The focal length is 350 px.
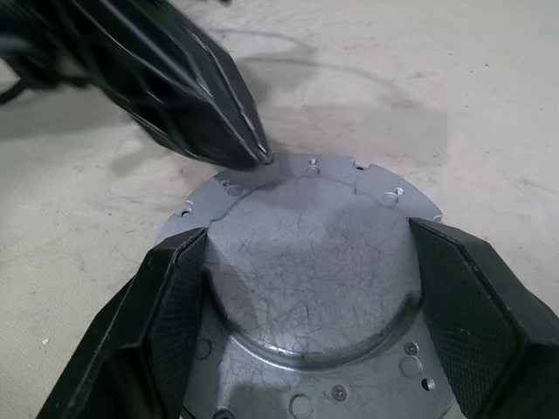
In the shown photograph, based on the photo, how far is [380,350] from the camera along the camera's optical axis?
84mm

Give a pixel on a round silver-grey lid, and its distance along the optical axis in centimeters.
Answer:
(306, 288), 9.3 centimeters

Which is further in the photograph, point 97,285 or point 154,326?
point 97,285

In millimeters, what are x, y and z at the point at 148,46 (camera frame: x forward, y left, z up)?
(80, 30, 38)

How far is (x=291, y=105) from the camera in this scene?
0.174 m

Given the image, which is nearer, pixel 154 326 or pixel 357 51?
pixel 154 326

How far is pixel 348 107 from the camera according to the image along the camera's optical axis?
0.171 meters

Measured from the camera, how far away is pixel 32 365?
0.098 metres

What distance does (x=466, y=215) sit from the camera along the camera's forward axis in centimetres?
12.7

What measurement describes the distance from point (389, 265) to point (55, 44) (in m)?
0.112

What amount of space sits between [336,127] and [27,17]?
11.9cm

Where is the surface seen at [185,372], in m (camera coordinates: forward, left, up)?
(0.078, 0.020, -0.037)

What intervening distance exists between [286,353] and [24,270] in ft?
0.314

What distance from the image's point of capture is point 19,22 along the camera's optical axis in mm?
93

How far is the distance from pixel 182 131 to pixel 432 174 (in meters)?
0.101

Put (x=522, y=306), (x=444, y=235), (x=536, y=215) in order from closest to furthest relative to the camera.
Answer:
(x=522, y=306) → (x=444, y=235) → (x=536, y=215)

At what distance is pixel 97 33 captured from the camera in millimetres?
81

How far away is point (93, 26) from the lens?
0.263ft
